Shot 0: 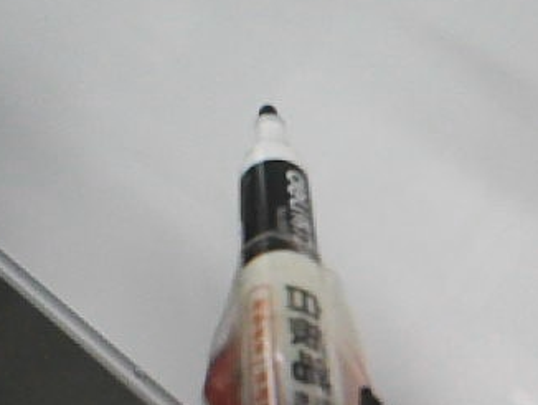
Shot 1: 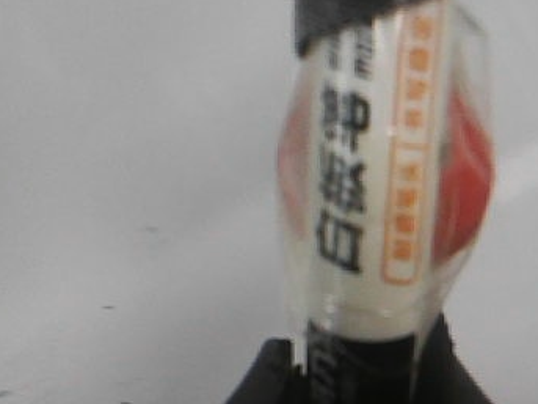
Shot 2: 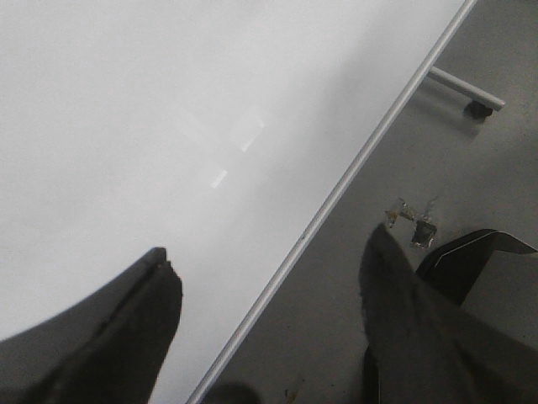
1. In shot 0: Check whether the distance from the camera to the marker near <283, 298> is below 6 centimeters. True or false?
false
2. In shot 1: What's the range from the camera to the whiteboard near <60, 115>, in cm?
around 21.6 centimeters
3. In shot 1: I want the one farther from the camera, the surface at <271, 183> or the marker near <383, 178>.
the surface at <271, 183>
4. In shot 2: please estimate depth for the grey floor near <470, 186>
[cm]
around 104.0 centimeters
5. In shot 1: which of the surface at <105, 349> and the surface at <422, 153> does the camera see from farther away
the surface at <105, 349>
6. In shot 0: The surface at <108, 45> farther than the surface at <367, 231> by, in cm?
around 6.4 centimeters
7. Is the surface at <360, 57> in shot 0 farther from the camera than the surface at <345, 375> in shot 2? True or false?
false
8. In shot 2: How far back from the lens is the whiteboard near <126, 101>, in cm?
around 29.9 centimeters
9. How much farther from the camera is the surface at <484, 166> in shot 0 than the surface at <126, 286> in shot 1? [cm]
4.7 centimeters
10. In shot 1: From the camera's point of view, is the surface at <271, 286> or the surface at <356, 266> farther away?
the surface at <271, 286>
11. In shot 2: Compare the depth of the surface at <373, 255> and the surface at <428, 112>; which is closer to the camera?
the surface at <373, 255>
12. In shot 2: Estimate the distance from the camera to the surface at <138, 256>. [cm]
around 33.9 centimeters
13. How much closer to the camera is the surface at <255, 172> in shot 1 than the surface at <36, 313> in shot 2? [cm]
7.0 centimeters
